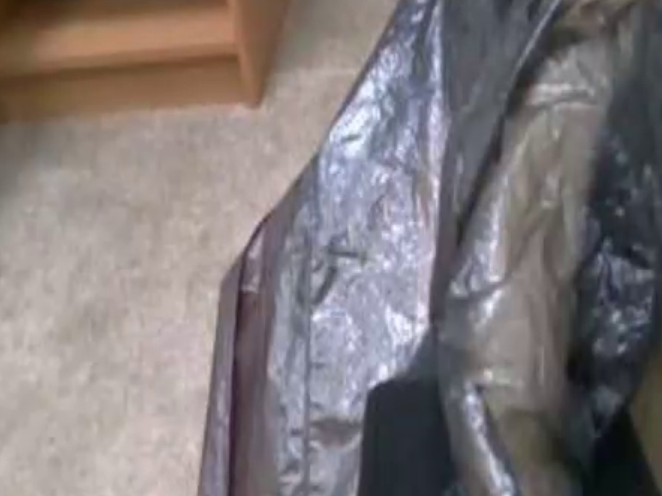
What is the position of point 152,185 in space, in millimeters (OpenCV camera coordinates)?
(-205, -53, 893)

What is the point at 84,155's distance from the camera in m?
0.95

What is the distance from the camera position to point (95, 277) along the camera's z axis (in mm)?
799

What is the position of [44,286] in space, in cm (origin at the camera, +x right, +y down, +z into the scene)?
(-29.6, 3.3, 80.4)

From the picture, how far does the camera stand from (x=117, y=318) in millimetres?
755

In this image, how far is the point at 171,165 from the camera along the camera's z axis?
0.92 meters

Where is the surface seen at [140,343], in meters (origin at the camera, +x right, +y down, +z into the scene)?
(-0.180, 0.070, 0.725)

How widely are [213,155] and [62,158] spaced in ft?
0.63

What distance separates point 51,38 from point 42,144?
115mm

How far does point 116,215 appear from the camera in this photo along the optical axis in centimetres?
86.4

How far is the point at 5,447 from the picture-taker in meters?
0.67

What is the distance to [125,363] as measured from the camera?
713 mm

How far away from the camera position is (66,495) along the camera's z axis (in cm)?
62.4

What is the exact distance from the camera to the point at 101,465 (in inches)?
25.07
